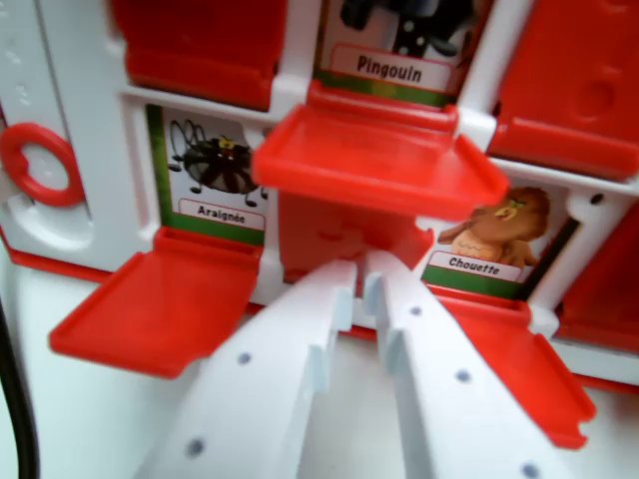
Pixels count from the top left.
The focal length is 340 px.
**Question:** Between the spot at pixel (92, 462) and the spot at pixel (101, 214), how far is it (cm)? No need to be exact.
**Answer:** Approximately 7 cm.

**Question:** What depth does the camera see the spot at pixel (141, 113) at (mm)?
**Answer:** Approximately 67 mm.

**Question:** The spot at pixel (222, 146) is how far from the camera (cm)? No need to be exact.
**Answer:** Approximately 7 cm.

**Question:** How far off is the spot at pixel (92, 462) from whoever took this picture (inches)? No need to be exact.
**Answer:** Approximately 4 in.

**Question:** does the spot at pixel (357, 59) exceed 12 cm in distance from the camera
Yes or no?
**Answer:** No.

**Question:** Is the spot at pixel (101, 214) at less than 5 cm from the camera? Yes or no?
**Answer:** No.

